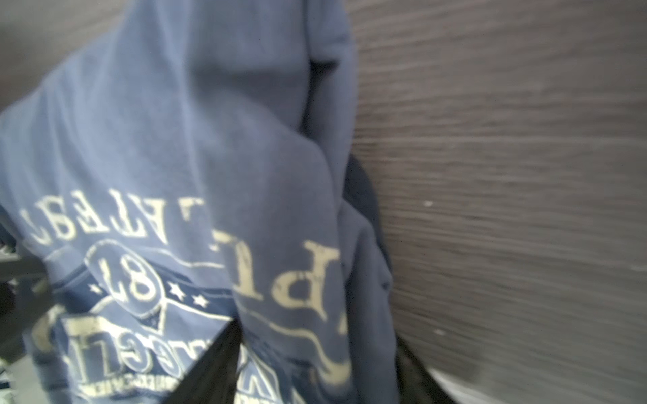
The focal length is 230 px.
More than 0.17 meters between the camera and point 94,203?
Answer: No.
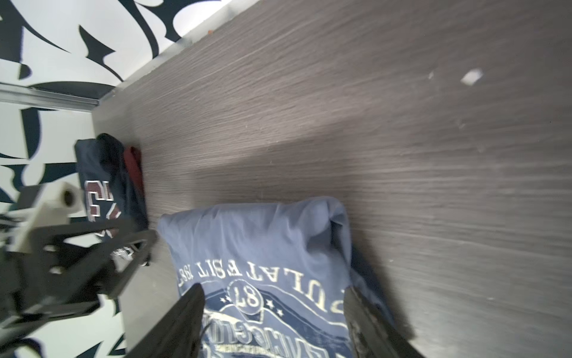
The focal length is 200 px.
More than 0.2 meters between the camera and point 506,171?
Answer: No.
